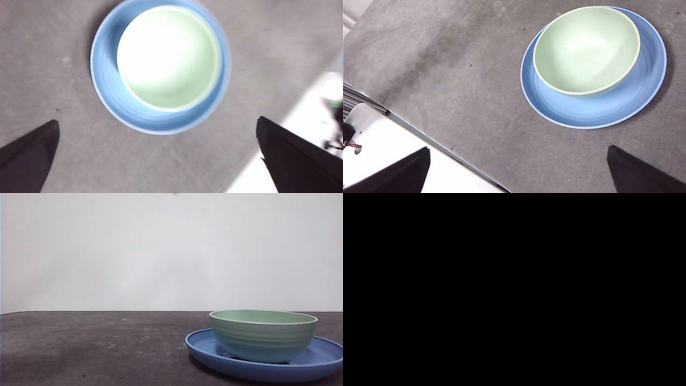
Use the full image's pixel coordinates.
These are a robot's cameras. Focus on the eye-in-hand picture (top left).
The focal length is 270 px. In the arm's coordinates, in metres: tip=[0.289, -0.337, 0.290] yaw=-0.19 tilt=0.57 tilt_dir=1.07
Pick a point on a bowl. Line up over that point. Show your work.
Bowl: pixel (169, 55)
Where the gripper would land: (125, 115)
Offset right in the picture ~ 0.065 m
Offset up in the picture ~ 0.087 m
Picture right, in the arm's axes = (cos(yaw), sin(yaw)) = (cos(-0.19), sin(-0.19)) = (0.982, -0.189)
Picture up, in the arm's axes = (-sin(yaw), cos(yaw)) = (0.189, 0.982)
Move = offset right * picture right + offset up * picture up = 0.065 * (0.982, -0.189) + 0.087 * (0.189, 0.982) = (0.080, 0.073) m
Goal = tip + move = (0.289, -0.337) + (0.080, 0.073) = (0.369, -0.264) m
Distance to move = sqrt(0.080**2 + 0.073**2) = 0.108 m
Lined up to begin with (within 0.02 m)? 0.108 >= 0.02, so no
